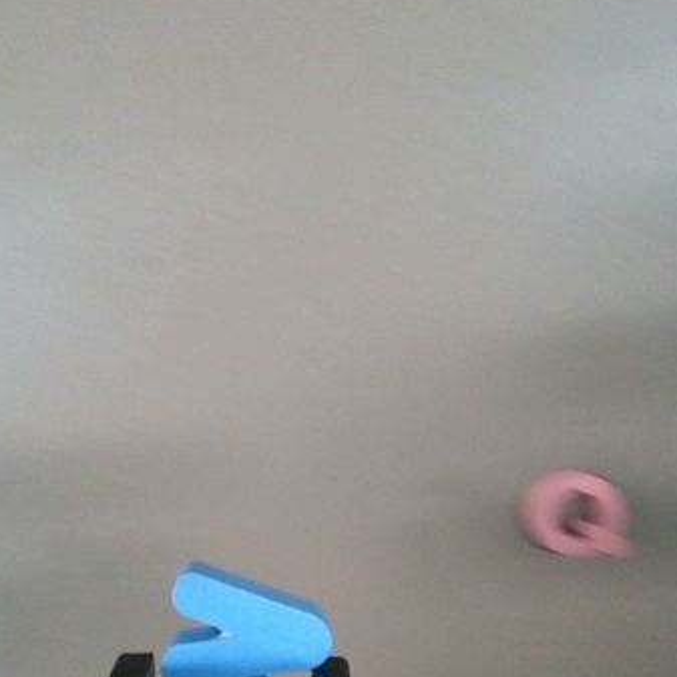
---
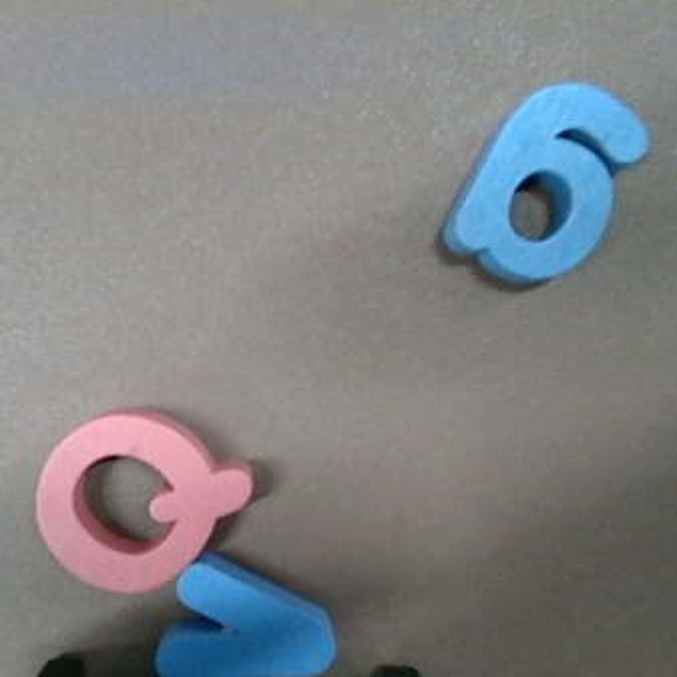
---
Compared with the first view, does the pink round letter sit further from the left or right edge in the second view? right
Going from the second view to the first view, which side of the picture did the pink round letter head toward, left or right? right
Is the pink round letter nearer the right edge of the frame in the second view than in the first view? no
